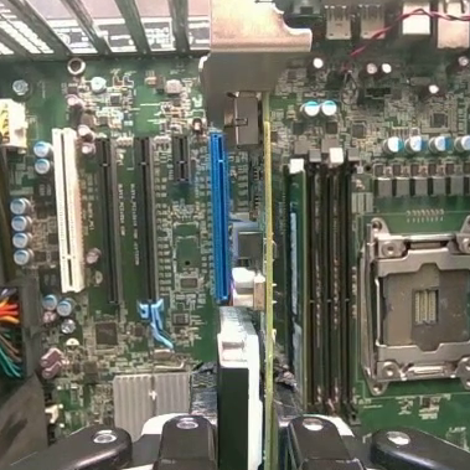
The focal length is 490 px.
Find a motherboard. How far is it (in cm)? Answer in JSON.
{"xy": [425, 318], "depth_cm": 27.9}
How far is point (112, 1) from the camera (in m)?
0.189
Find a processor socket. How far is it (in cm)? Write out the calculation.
Position in the image: (425, 285)
Opposite edges: (423, 234), (427, 378)
Span in pixels = sqrt((427 - 423)^2 + (378 - 234)^2) = 144 px
Physical span: about 8.3 cm
Distance = focal length * physical span / span in pixels = 490 * 8.3 / 144 = 28.2 cm
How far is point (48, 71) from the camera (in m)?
0.262
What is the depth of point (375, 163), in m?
0.272
